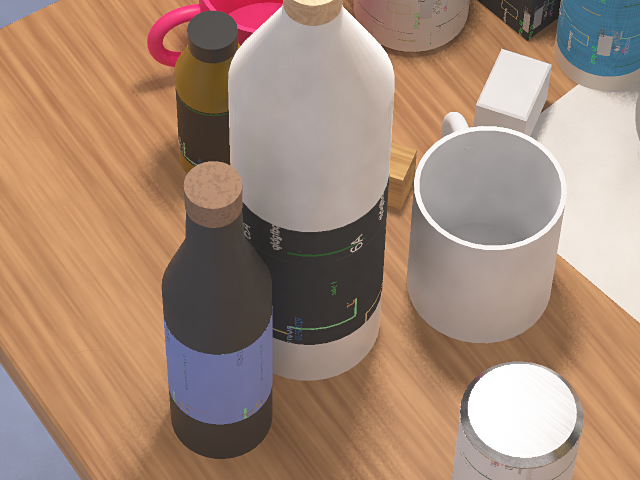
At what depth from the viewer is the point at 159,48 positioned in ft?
5.107

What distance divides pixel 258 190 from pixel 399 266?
21.1 cm

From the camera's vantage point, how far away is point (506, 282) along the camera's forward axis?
1.432 meters

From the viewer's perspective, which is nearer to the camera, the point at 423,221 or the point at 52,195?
the point at 423,221

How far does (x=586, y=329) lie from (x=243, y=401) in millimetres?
231

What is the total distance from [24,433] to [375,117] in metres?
1.298

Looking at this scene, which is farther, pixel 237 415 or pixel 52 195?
pixel 52 195

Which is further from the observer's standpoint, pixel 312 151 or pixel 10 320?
pixel 10 320

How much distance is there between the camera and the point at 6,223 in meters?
1.530

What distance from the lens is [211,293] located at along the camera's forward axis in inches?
51.52

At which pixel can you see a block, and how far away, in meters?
[513,93], 1.544 meters

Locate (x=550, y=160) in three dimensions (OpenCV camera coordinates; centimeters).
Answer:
(13.4, -4.6, 144.0)

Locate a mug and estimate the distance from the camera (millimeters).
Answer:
(487, 209), 1517 millimeters

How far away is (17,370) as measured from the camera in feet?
4.828

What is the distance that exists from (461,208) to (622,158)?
12.0cm

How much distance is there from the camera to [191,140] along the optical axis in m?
1.518

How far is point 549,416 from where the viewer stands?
1.315m

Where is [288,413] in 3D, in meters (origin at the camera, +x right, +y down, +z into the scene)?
(-0.019, 0.102, 1.455)

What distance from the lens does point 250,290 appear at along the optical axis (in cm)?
131.8
